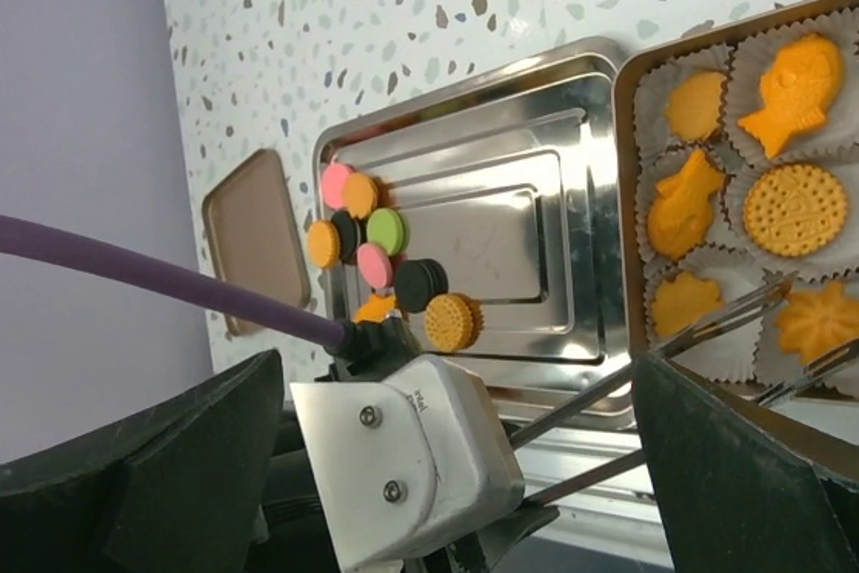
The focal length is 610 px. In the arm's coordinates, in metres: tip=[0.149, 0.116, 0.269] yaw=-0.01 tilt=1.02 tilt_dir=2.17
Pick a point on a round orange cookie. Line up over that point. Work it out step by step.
Round orange cookie: pixel (796, 208)
Spot straight below the gripper: (456, 367)
Offset right in the picture: about 0.014 m
Offset up in the picture: about 0.045 m
Picture right, in the arm's axes = (cos(yaw), sin(yaw)) = (cos(-0.01), sin(-0.01)) = (1.000, -0.010)
Picture up, in the arm's axes = (-sin(yaw), cos(yaw)) = (0.010, 1.000)
Move = offset right * picture right + offset up * picture up = 0.014 * (1.000, -0.010) + 0.045 * (0.010, 1.000) = (0.014, 0.045) m
Target = tip + move = (0.149, 0.116) + (0.014, 0.045) = (0.163, 0.161) m
Length of the move = sqrt(0.014^2 + 0.045^2) = 0.047 m
Lined up to begin with (within 0.02 m)? 0.047 >= 0.02, so no
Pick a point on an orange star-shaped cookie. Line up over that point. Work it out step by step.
Orange star-shaped cookie: pixel (824, 319)
Spot straight below the gripper: (456, 367)
Offset right in the picture: about 0.029 m
Offset up in the picture: about -0.011 m, after correcting for the viewing angle (in raw pixels, the point is above the landing spot)
Picture right, in the arm's axes = (cos(yaw), sin(yaw)) = (cos(-0.01), sin(-0.01)) = (1.000, -0.010)
Picture up, in the arm's axes = (-sin(yaw), cos(yaw)) = (0.010, 1.000)
Move = offset right * picture right + offset up * picture up = 0.029 * (1.000, -0.010) + (-0.011) * (0.010, 1.000) = (0.029, -0.011) m
Target = tip + move = (0.149, 0.116) + (0.029, -0.011) = (0.178, 0.105) m
Length of the move = sqrt(0.029^2 + (-0.011)^2) = 0.031 m
Lined up to begin with (within 0.02 m)? 0.031 >= 0.02, so no
